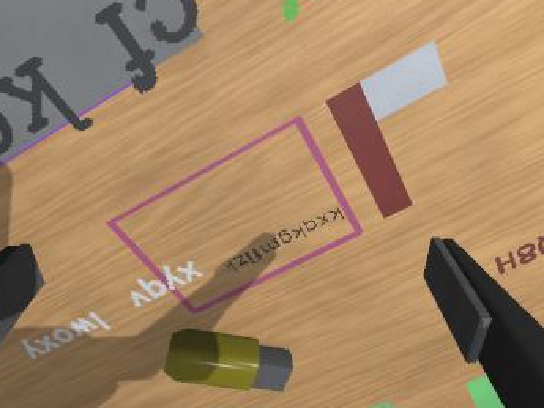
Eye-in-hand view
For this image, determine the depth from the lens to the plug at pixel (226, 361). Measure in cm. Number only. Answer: 17.3
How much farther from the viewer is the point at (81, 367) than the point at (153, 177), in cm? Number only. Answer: 4.7
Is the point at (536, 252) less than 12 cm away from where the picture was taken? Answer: No.
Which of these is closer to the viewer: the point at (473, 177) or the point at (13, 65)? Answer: point at (13, 65)
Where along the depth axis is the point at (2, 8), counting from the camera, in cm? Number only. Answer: 11.8
